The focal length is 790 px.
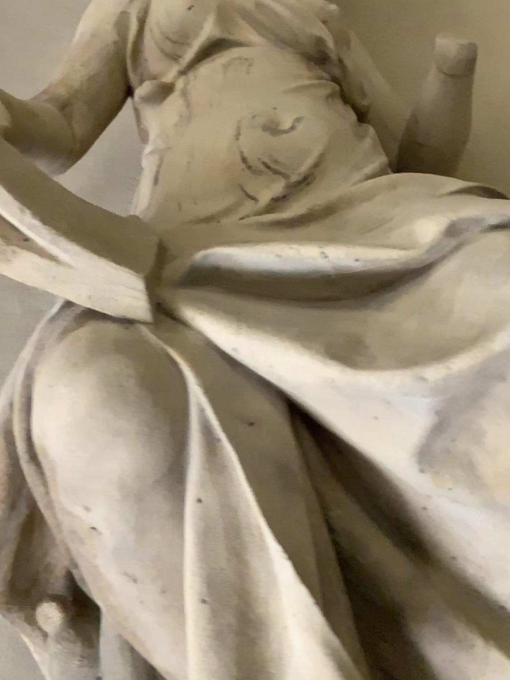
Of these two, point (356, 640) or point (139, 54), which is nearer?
point (356, 640)

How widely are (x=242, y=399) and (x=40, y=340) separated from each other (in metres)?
0.32

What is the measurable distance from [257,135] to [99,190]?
0.94 metres

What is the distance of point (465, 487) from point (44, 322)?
66 centimetres

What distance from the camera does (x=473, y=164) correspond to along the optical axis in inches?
102

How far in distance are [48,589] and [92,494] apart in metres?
0.49

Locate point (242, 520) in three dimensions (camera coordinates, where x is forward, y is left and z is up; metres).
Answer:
(1.06, 0.02, -0.24)

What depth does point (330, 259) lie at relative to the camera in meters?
1.20

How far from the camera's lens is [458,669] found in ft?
3.55

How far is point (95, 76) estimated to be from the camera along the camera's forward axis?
2.02 metres

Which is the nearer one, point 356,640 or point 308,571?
point 308,571

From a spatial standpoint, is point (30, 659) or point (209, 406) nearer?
point (209, 406)

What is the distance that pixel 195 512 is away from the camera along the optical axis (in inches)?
41.6

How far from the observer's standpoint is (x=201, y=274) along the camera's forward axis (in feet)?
4.24

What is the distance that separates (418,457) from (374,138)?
3.50 feet

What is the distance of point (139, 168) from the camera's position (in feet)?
7.96

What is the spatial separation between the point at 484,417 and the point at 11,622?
3.11 ft

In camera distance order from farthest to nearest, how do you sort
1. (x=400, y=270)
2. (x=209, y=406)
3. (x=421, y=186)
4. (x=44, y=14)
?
(x=44, y=14) > (x=421, y=186) > (x=400, y=270) > (x=209, y=406)

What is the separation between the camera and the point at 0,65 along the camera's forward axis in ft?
8.55

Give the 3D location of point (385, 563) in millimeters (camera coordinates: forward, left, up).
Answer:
(1099, -177, -304)

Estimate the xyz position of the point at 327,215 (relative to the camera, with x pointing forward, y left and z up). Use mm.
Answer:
(1463, -134, 231)

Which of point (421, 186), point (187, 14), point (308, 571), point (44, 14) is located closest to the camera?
point (308, 571)

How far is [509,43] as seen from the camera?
2.58 m
